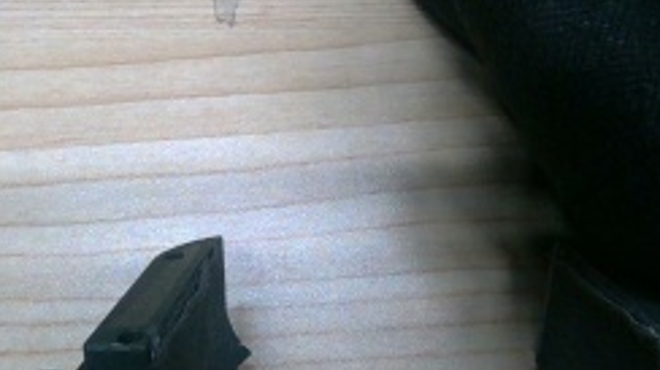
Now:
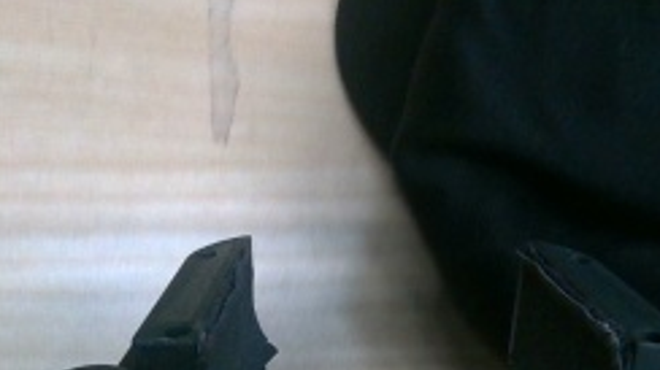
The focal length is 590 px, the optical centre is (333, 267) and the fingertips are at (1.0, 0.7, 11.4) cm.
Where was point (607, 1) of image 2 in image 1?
out of view
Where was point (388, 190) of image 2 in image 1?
[449, 70]
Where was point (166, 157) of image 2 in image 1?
[155, 49]
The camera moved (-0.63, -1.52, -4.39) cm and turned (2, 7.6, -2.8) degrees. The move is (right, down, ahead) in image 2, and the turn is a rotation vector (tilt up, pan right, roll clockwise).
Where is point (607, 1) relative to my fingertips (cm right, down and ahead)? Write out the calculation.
In image 1: out of view, so can't triangulate
Depth ≈ 16.7 cm
Right of the camera = (x − centre x) × depth / focal length = (607 − 333) × 16.7 / 590 = 7.8 cm
Down from the camera = (y − centre y) × depth / focal length = (1 − 267) × 16.7 / 590 = -7.5 cm
Offset = (right, down, depth) − fingertips = (7.8, -7.5, 16.7) − (1.0, 0.7, 11.4) = (6.8, -8.2, 5.3) cm
Between the fingers? no
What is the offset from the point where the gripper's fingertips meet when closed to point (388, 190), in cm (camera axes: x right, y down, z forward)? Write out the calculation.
In image 1: (449, 70)
Lens distortion: small
Corrected for the turn = (449, 70) rotated by (-2, -7.6, 2.8) degrees = (377, 100)
Parallax in y = 100 − 190 = -90 px
Pixels from centre = 100 − 267 = -167 px
Depth = (focal length × move down − pixels from centre × move ahead) / parallax = (590 × (-1.52) − (-167) × (-4.39)) / (-90) = (-896.8 − 733.13) / (-90) = -1629.93 / (-90) = 18.1 cm
Right of the camera = (x − centre x) × depth / focal length = (388 − 333) × 18.1 / 590 = 1.7 cm
Down from the camera = (y − centre y) × depth / focal length = (190 − 267) × 18.1 / 590 = -2.4 cm
Offset = (right, down, depth) − fingertips = (1.7, -2.4, 18.1) − (1.0, 0.7, 11.4) = (0.7, -3.1, 6.7) cm
Between the fingers? no
